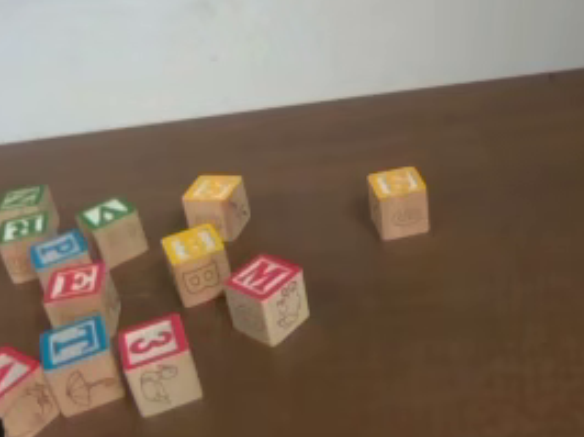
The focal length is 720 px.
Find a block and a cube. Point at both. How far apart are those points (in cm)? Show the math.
Block: pixel (159, 370), depth ~ 32.5 cm
Cube: pixel (82, 370), depth ~ 32.8 cm
Gap in the image plane ~ 3.7 cm
Depth gap = 32.8 - 32.5 = 0.3 cm
Straight-line distance = sqrt(gap in the image plane**2 + depth gap**2) = sqrt(3.7**2 + 0.3**2) = 3.7 cm
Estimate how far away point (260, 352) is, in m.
0.363
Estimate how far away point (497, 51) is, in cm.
62.0
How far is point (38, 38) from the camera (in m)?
0.593
